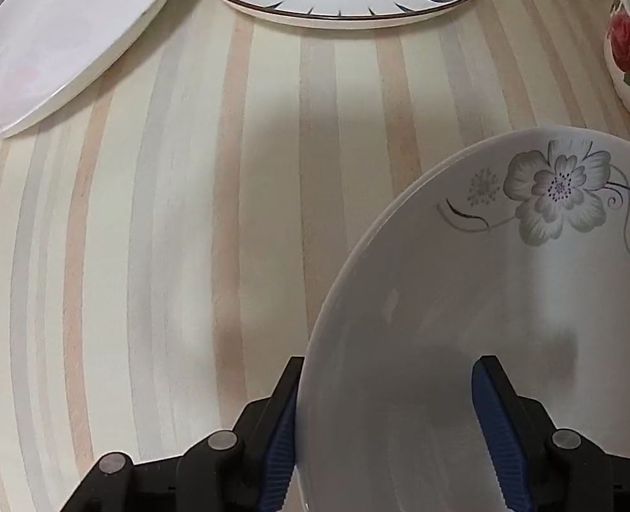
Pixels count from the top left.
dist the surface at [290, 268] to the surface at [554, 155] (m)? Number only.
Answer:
0.106
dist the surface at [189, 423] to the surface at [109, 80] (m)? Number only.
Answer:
0.177
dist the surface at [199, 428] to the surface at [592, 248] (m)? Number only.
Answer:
0.170
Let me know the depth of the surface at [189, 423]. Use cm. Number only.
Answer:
13.7
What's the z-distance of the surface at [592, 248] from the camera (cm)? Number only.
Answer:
12.5
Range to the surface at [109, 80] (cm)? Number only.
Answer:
18.0
